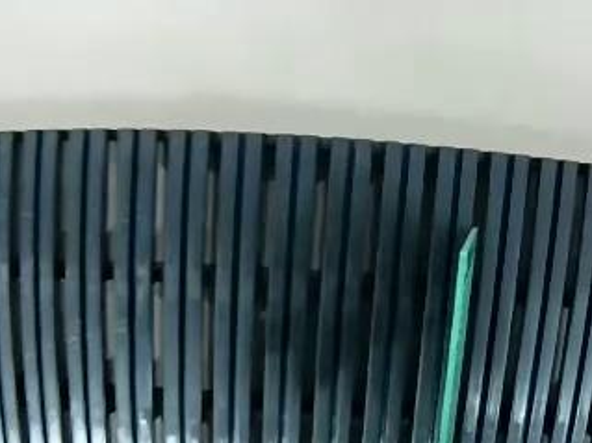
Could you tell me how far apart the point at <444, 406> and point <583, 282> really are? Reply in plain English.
Somewhere around 60 mm.
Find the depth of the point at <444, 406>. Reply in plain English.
Somewhere near 193 mm.
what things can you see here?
a dark slotted rack, a thin green board, a pale surface
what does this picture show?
it shows a close-up of a dark ridged rack with a single thin green piece slotted into it, against a pale background.
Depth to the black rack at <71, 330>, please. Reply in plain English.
It's about 202 mm away.
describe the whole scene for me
a dark rack with lots of narrow parallel ridges and slots fills most of the view. a thin green flat piece stands edge-on in one of the slots toward the right. behind the rack is a plain, pale surface.
